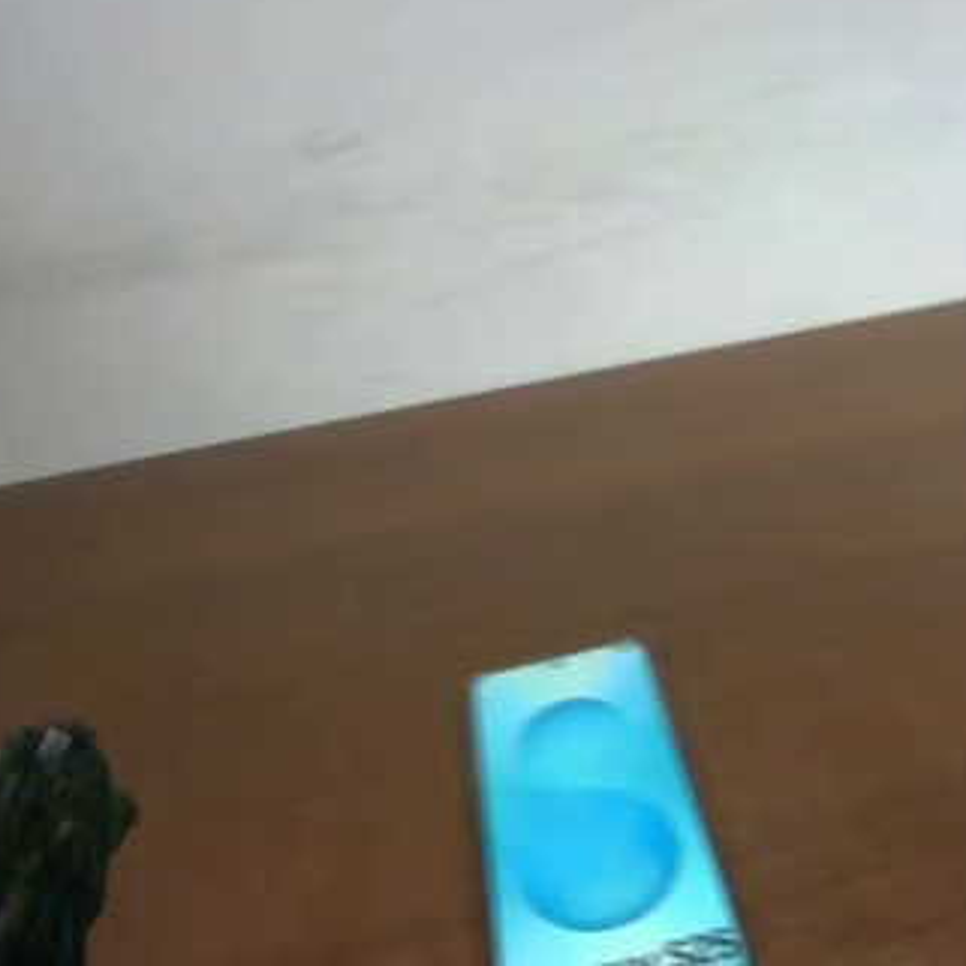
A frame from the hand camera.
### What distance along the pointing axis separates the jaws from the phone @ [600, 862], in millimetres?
140 mm

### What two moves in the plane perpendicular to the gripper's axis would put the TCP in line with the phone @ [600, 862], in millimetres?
right 7 mm, down 181 mm

